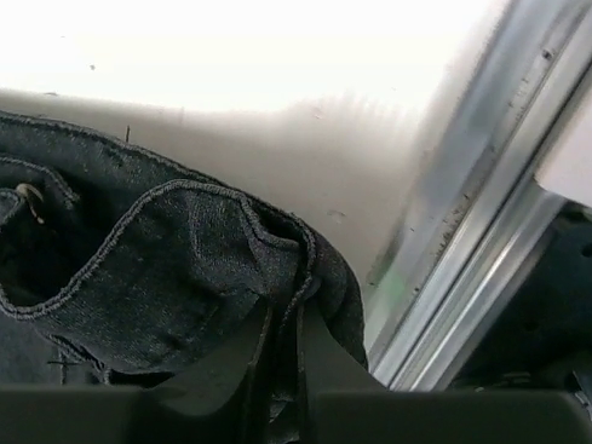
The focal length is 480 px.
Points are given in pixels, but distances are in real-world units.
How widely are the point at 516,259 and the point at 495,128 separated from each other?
0.177 ft

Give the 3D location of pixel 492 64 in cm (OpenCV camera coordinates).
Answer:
(6.7, -5.4, 16.8)

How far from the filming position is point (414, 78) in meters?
0.166

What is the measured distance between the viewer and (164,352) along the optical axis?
175 millimetres

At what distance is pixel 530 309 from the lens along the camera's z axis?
19.8 centimetres

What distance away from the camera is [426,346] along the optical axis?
224 mm

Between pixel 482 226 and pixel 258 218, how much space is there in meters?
0.106

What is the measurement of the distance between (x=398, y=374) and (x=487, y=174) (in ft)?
0.348

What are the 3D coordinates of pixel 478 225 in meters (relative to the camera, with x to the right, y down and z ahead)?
(0.077, 0.002, 0.201)

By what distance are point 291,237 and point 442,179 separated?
0.268 feet

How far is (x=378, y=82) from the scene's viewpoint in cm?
16.8

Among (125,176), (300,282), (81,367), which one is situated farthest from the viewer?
(81,367)

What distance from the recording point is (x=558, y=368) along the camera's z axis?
20.5cm

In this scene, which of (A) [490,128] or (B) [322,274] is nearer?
(B) [322,274]

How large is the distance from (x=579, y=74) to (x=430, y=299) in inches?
4.18

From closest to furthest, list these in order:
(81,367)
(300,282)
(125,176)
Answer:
1. (300,282)
2. (125,176)
3. (81,367)

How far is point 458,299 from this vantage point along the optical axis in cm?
21.3

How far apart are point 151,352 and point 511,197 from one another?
15.2cm

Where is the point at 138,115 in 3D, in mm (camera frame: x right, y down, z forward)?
(-58, -39, 181)

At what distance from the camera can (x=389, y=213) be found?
0.188 meters

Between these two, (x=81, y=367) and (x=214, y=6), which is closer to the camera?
(x=214, y=6)

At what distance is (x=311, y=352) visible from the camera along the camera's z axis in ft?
0.323

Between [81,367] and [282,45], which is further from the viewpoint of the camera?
[81,367]
